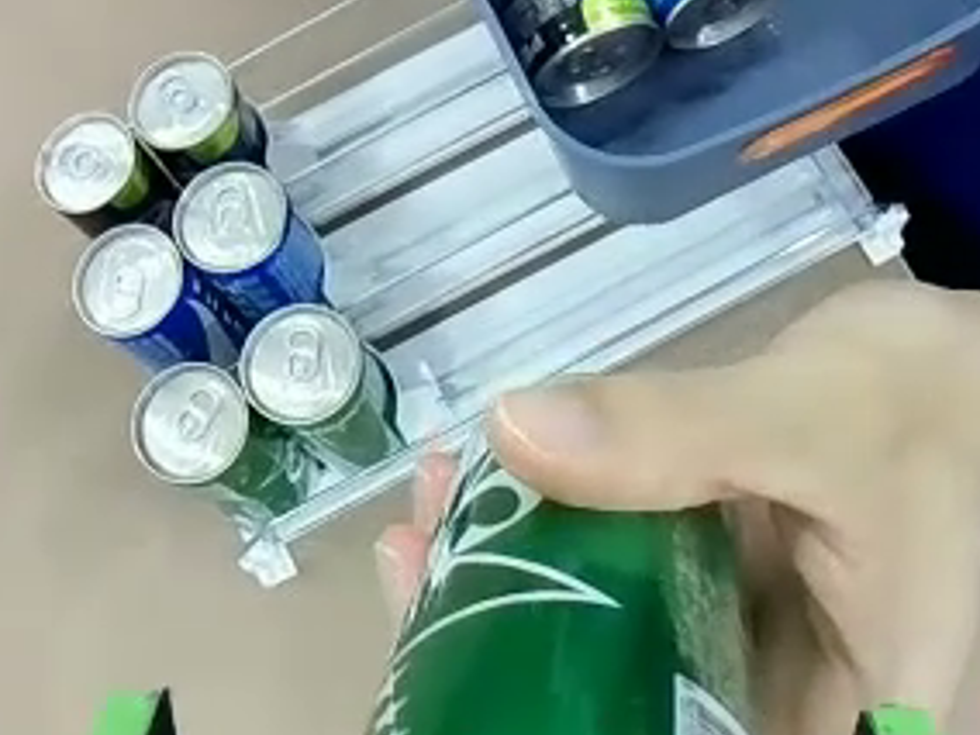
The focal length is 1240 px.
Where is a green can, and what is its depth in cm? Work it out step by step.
Location: (198, 436)
Endpoints: (183, 484), (253, 413)
Span in the image = √((253 - 183)² + (484 - 413)²) = 100 px
Physical span ≈ 4.2 cm
Distance = focal length × physical span / span in the image = 1240 × 4.2 / 100 = 52.1 cm
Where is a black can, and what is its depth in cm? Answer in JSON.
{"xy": [581, 25], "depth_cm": 41.4}
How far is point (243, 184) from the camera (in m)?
0.53
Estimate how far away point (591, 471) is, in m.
0.19
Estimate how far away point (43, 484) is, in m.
0.66
